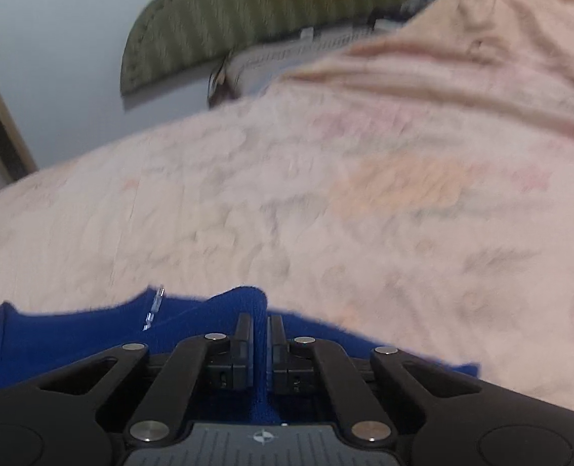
I want to know how far the spot at (421, 93) is from the camera.
=> 37.4 cm
From the camera's point of view, is the spot at (89, 64) or the spot at (413, 101) farther away?
=> the spot at (89, 64)
What is the distance between the spot at (89, 64) and the spot at (413, 101), measured point to point?
=> 124.3 cm
Which is the closer of the two, the spot at (191, 121) or the spot at (76, 139)?
=> the spot at (191, 121)
Give me the range from the camera to the spot at (403, 298).
=> 19.1 cm
